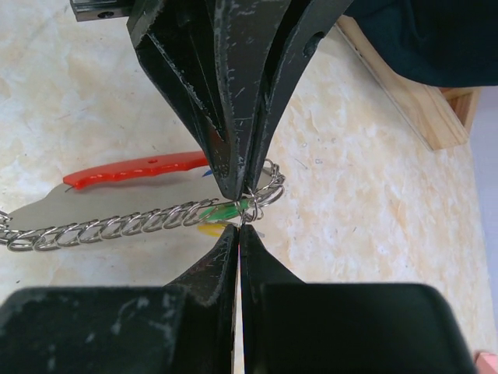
> Turn this photo upside down. Is the red tag located at (141, 167) then to the left or right of the gripper?
Right.
> If I exchange the positions of the green-capped key located at (222, 211) and the red tag located at (141, 167), which way does the red tag located at (141, 167) travel in this photo, left or right?
Right.
